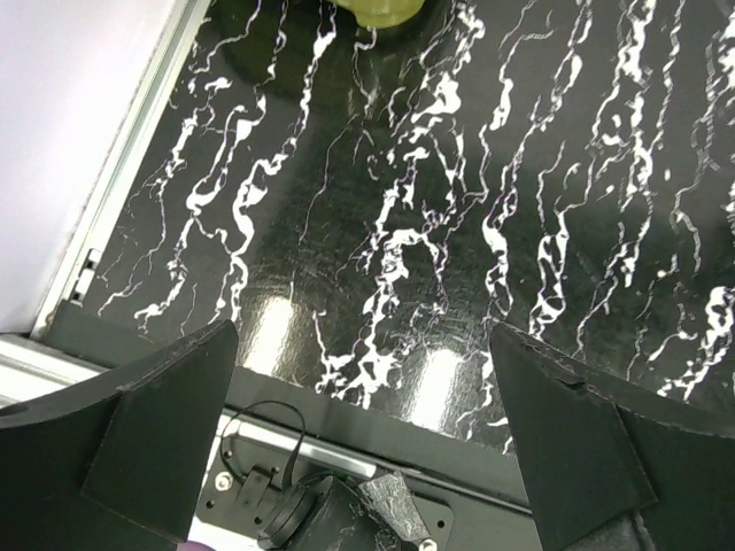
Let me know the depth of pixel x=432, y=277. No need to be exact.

approx. 39 cm

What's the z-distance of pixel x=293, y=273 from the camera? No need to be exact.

approx. 38 cm

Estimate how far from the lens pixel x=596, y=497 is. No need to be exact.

approx. 8 cm

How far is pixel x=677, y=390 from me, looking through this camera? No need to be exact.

approx. 39 cm

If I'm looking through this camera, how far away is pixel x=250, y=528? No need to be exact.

approx. 35 cm

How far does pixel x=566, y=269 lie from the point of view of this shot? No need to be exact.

approx. 40 cm

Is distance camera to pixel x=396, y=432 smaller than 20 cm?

no

